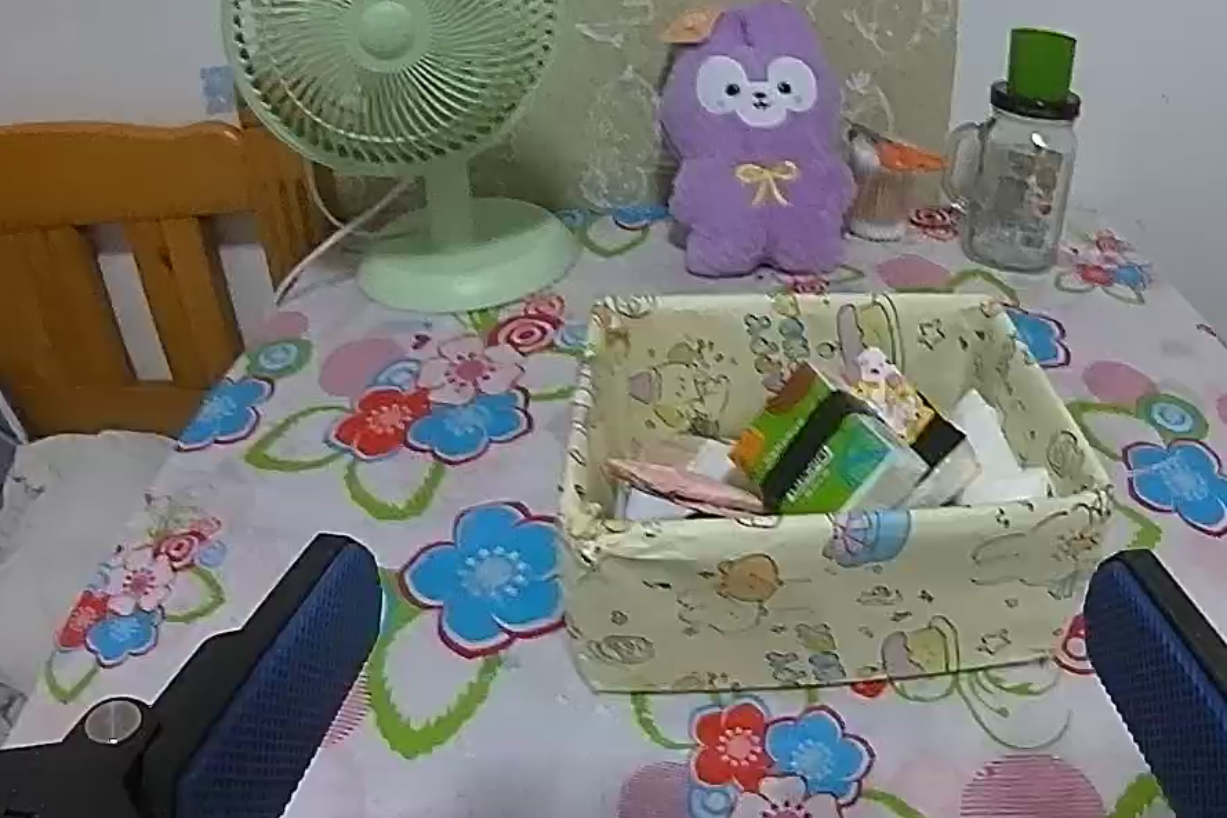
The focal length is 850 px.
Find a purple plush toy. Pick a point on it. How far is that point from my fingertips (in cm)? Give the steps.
Where the fingertips would meet: at (726, 522), depth ≈ 13.1 cm
Purple plush toy: at (754, 105), depth ≈ 62.0 cm
Forward = object depth - fingertip depth = 62.0 - 13.1 = 48.9 cm
Right of the fingertips ≈ 2.0 cm
Down from the fingertips ≈ -18.0 cm
Total distance = √(forward² + right² + down²) = √(48.9² + 2.0² + (-18.0)²) = 52.1 cm
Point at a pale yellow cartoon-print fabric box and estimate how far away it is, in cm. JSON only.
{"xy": [799, 597], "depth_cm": 27.9}
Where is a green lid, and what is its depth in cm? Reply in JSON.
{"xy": [1037, 55], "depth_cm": 58.2}
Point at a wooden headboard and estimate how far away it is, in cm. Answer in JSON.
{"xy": [10, 261], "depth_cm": 67.8}
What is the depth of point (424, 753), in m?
0.280
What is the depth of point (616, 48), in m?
0.690
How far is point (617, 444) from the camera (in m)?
0.377
